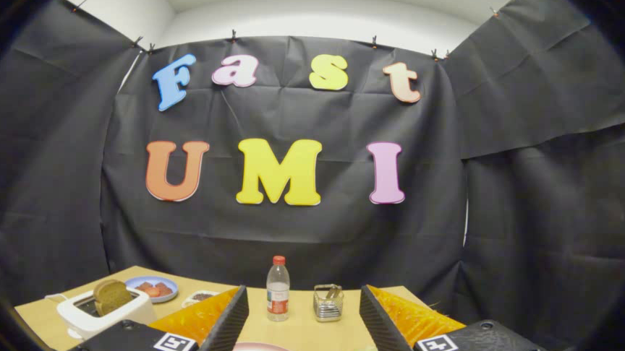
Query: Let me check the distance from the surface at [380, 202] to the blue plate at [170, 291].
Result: 911mm
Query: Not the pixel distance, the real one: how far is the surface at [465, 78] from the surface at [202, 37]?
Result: 1555mm
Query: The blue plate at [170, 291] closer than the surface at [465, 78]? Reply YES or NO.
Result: YES
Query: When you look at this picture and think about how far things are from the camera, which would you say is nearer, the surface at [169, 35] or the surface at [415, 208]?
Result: the surface at [415, 208]
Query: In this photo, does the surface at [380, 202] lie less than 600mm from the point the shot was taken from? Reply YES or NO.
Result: NO
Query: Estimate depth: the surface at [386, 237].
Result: 952mm
